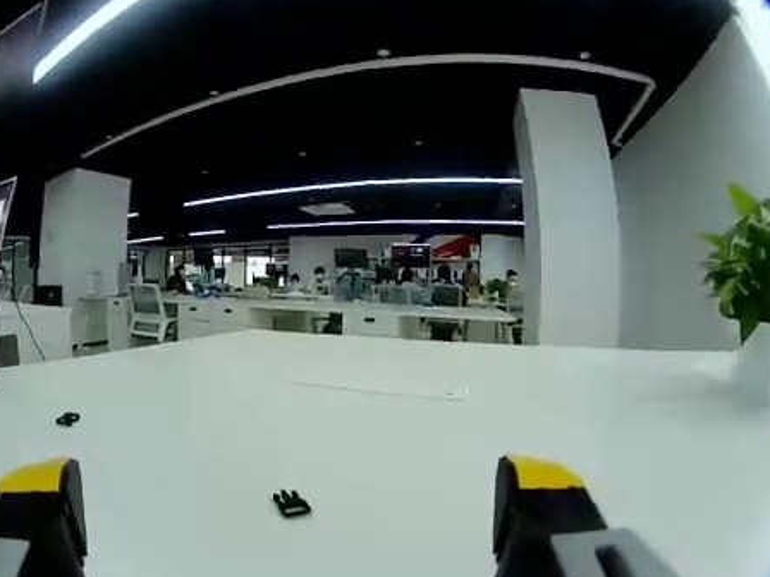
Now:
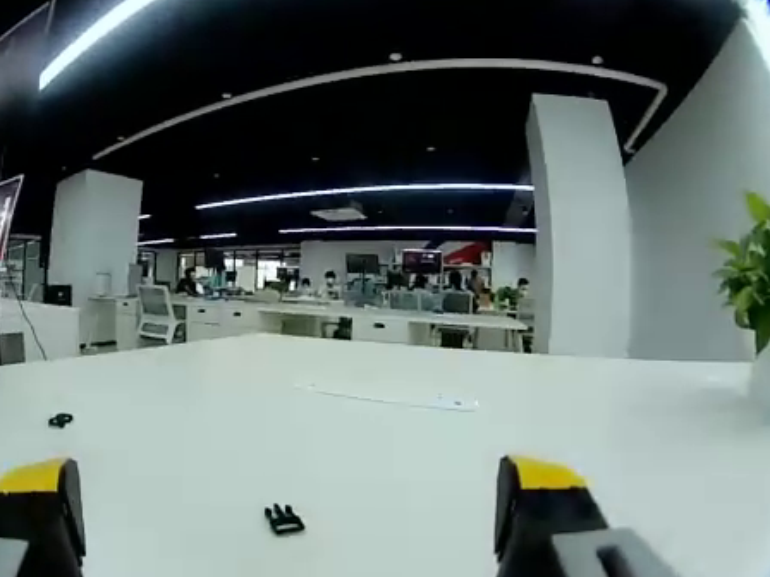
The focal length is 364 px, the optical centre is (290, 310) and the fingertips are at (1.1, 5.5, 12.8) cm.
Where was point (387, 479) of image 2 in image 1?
[386, 465]
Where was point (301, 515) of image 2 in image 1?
[307, 499]
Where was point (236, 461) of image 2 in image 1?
[239, 452]
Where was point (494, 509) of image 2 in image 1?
[492, 508]
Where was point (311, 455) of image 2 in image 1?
[311, 444]
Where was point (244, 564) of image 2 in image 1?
[255, 545]
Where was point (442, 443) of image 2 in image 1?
[438, 432]
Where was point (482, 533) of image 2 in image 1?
[482, 528]
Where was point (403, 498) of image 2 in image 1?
[402, 482]
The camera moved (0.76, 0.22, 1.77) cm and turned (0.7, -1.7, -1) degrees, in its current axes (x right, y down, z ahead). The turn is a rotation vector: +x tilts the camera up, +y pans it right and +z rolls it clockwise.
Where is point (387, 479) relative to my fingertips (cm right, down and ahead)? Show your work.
In image 1: (386, 465)
Lens distortion: too large to triangulate
Depth by eye ≈ 26.6 cm
Right of the camera ≈ 7.9 cm
Down from the camera ≈ 13.9 cm
From the fingertips = (right, down, depth) − fingertips = (7.9, 13.9, 26.6) − (1.1, 5.5, 12.8) = (6.8, 8.4, 13.8) cm
Between the fingers? no
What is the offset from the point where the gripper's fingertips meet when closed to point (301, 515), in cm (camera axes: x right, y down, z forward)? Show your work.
In image 1: (307, 499)
Lens distortion: too large to triangulate
Depth by eye ≈ 21.7 cm
Right of the camera ≈ 0.7 cm
Down from the camera ≈ 13.9 cm
From the fingertips = (right, down, depth) − fingertips = (0.7, 13.9, 21.7) − (1.1, 5.5, 12.8) = (-0.4, 8.4, 8.9) cm
Between the fingers? no
